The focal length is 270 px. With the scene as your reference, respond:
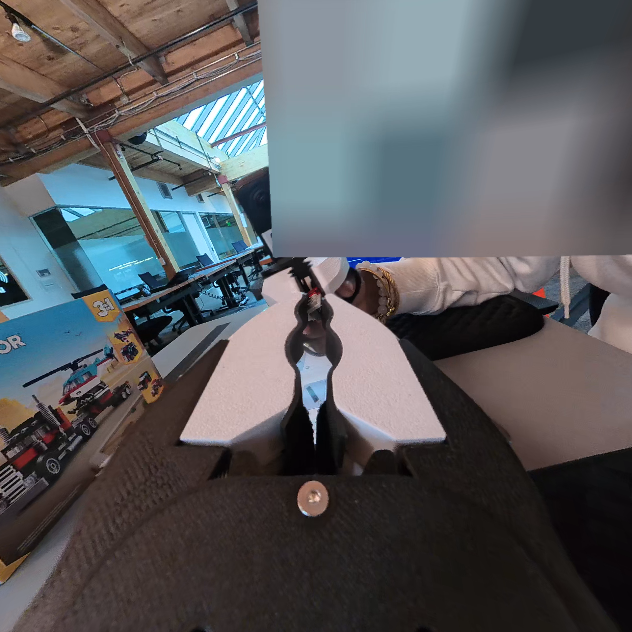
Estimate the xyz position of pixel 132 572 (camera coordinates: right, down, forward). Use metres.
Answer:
(-0.028, 0.040, 0.041)

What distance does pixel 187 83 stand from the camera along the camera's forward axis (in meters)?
3.518

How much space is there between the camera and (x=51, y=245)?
455.1 cm

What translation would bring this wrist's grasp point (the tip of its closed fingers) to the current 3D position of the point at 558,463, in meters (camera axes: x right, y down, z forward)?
(0.151, 0.101, 0.021)

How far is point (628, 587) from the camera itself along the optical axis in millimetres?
101

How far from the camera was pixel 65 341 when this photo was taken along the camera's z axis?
1.018 ft

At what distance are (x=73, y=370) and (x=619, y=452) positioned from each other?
478 mm

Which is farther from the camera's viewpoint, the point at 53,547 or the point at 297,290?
the point at 53,547

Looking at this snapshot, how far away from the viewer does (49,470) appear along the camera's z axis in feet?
0.860

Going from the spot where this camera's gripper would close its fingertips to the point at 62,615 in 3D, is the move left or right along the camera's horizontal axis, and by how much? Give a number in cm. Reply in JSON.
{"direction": "left", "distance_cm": 3.6}

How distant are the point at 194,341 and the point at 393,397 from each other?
727 mm

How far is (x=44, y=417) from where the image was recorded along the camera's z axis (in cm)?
26.9

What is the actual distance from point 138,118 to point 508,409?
5.310 meters

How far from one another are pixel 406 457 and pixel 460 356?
269mm

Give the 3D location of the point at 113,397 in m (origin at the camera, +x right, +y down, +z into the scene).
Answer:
(-0.267, 0.108, 0.350)

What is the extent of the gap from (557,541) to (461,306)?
1.093 feet

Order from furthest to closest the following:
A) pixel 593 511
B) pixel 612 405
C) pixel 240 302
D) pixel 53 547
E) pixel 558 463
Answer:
pixel 240 302 > pixel 53 547 > pixel 612 405 > pixel 558 463 > pixel 593 511

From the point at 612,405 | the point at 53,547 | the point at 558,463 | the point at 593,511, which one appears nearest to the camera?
the point at 593,511

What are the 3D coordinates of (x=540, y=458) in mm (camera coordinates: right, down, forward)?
(145, 92, 171)

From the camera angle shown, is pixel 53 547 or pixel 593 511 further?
pixel 53 547

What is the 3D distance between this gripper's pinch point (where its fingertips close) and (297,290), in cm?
1.4

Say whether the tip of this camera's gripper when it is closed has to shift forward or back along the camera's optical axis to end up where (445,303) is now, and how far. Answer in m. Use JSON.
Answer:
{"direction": "forward", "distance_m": 0.184}

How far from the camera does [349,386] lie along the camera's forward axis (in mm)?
77

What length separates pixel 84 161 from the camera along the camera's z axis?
4.896m

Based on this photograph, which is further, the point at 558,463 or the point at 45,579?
the point at 45,579

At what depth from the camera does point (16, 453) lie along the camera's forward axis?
9.51 inches

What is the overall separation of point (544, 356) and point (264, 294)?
0.875ft
